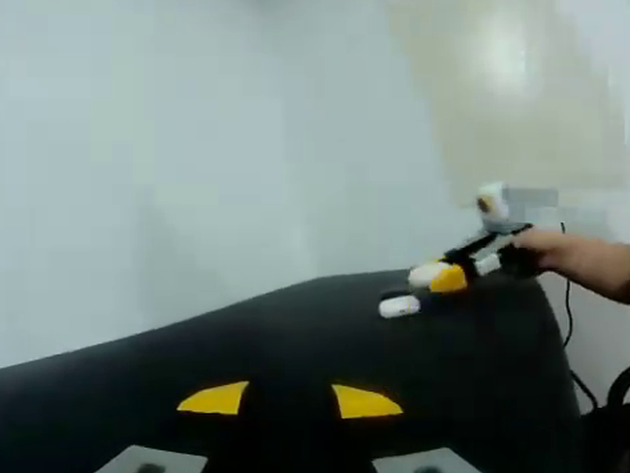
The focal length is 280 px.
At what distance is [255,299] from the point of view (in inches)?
28.78

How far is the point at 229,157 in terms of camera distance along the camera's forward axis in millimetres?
775

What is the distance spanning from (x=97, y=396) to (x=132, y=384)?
0.046 meters

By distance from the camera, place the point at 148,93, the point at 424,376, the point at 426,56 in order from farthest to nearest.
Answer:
the point at 426,56
the point at 148,93
the point at 424,376

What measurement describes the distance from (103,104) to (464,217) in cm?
97.3

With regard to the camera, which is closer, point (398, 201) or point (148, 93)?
point (148, 93)

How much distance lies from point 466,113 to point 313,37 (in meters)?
0.630

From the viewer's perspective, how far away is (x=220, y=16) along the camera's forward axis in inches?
30.97

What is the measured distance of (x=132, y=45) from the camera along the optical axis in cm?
53.0

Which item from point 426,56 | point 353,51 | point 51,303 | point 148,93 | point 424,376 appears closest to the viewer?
point 424,376

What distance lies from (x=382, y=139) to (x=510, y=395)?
2.600 feet

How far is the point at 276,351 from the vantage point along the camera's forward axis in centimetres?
31.3

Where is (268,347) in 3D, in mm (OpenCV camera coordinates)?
(-57, 139, 332)

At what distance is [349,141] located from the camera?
87.8 cm

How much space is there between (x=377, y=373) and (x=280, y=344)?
0.156 metres

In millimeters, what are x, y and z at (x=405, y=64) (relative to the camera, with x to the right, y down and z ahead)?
(287, -528, 720)

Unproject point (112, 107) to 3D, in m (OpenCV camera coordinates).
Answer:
(-0.476, -0.325, 0.498)

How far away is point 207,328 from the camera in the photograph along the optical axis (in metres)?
0.472

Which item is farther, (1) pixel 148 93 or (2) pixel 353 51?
(2) pixel 353 51

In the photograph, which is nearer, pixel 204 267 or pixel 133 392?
pixel 133 392

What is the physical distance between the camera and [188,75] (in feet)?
2.224

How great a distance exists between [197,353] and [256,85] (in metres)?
0.895

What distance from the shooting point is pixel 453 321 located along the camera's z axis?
0.295 m
